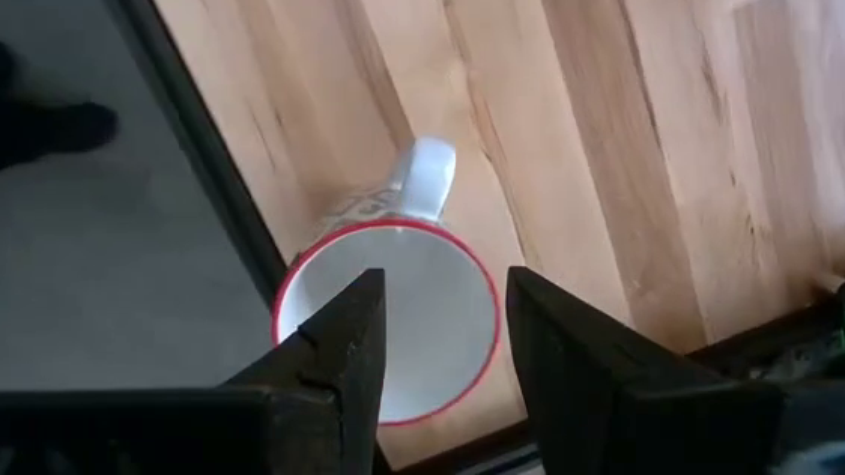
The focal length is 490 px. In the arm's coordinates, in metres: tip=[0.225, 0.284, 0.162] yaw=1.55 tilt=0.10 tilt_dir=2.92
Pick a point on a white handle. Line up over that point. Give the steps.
White handle: pixel (423, 175)
Going straight down, the gripper lands at: (430, 207)
Offset right in the image ≈ -0.002 m
Offset up in the image ≈ 0.012 m
Image right, in the arm's axes = (cos(yaw), sin(yaw)) = (cos(1.55), sin(1.55)) = (0.021, 1.000)
Image up, in the arm's axes = (-sin(yaw), cos(yaw)) = (-1.000, 0.021)
Move = offset right × image right + offset up × image up = -0.002 × (0.021, 1.000) + 0.012 × (-1.000, 0.021) = (-0.012, -0.002) m
Target = tip + move = (0.225, 0.284) + (-0.012, -0.002) = (0.213, 0.282) m
Length of the move = √((-0.012)² + (-0.002)²) = 0.012 m
Lined up to begin with (within 0.02 m)? 0.012 < 0.02, so yes
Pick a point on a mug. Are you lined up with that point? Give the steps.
Mug: pixel (384, 233)
Going straight down, the gripper lands at: (430, 207)
Offset right in the image ≈ -0.016 m
Offset up in the image ≈ -0.007 m
Image right, in the arm's axes = (cos(yaw), sin(yaw)) = (cos(1.55), sin(1.55)) = (0.021, 1.000)
Image up, in the arm's axes = (-sin(yaw), cos(yaw)) = (-1.000, 0.021)
Move = offset right × image right + offset up × image up = -0.016 × (0.021, 1.000) + (-0.007) × (-1.000, 0.021) = (0.007, -0.016) m
Target = tip + move = (0.225, 0.284) + (0.007, -0.016) = (0.232, 0.268) m
Length of the move = √(0.007² + (-0.016)²) = 0.017 m
Lined up (within 0.02 m)? 0.017 < 0.02, so yes
